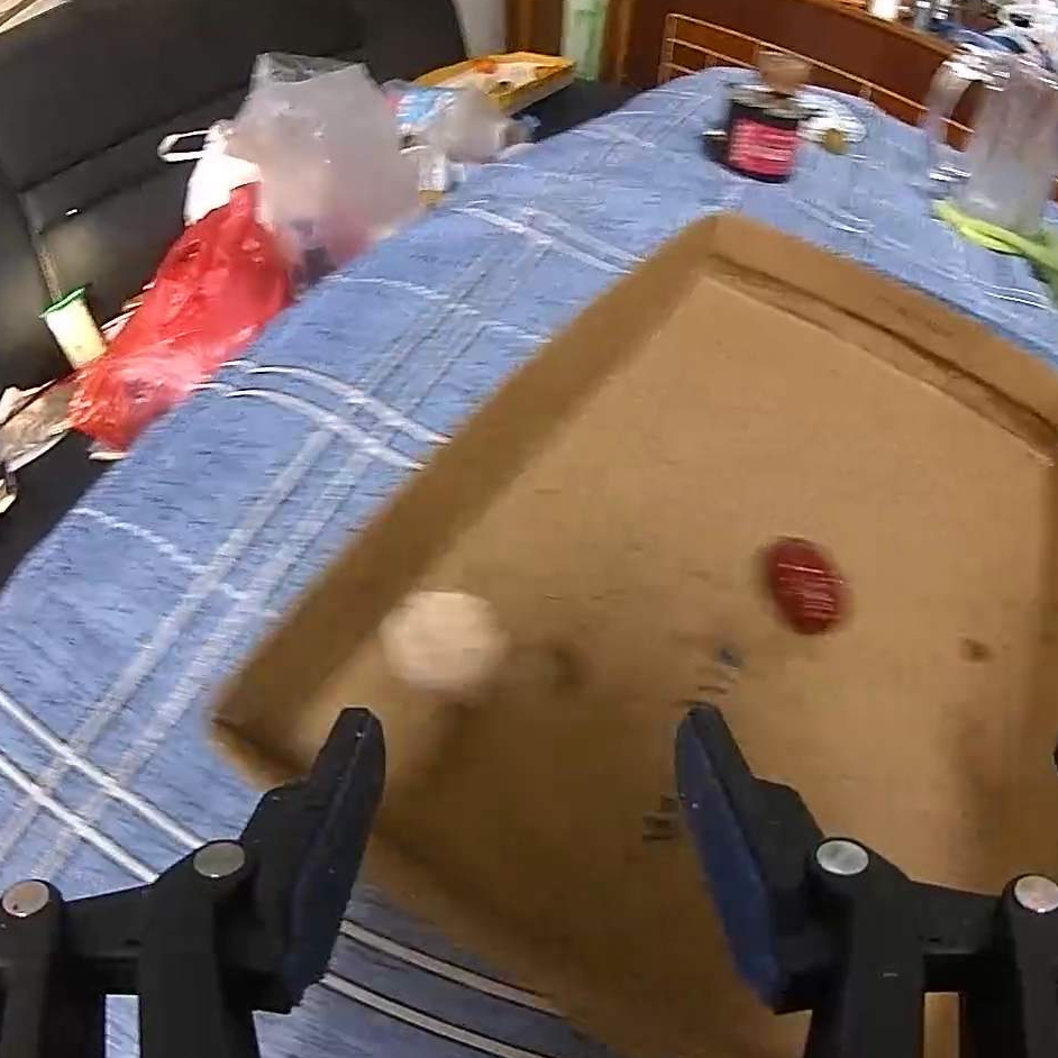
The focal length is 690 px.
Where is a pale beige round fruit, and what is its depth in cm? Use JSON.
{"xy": [443, 638], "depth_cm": 17.2}
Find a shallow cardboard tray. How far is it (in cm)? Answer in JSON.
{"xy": [893, 312], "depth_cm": 27.2}
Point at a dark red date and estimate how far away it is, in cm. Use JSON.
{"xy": [808, 581], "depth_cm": 19.0}
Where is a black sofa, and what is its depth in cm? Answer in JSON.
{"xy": [108, 112], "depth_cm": 67.3}
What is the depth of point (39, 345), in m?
0.71
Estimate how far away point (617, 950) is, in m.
0.15
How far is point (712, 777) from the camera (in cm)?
9.3
